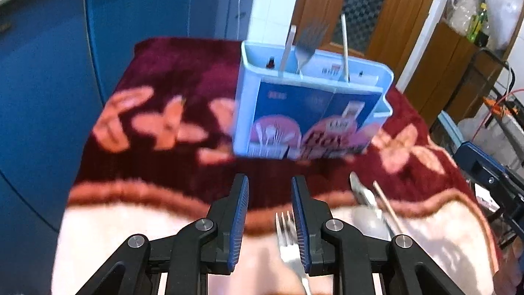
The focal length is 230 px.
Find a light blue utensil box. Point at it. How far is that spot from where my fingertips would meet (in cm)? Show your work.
Where the fingertips would meet: at (271, 181), depth: about 13.1 cm
Light blue utensil box: at (310, 115), depth: about 21.4 cm
Ahead = object depth - fingertip depth = 21.4 - 13.1 = 8.3 cm
Right of the fingertips: about 3.7 cm
Down from the fingertips: about -4.1 cm
Straight-line distance = sqrt(ahead^2 + right^2 + down^2) = sqrt(8.3^2 + 3.7^2 + (-4.1)^2) = 10.0 cm
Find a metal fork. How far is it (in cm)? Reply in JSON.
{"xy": [286, 228], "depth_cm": 19.7}
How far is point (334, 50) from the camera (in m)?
1.479
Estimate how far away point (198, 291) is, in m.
0.049
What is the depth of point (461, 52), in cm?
76.7
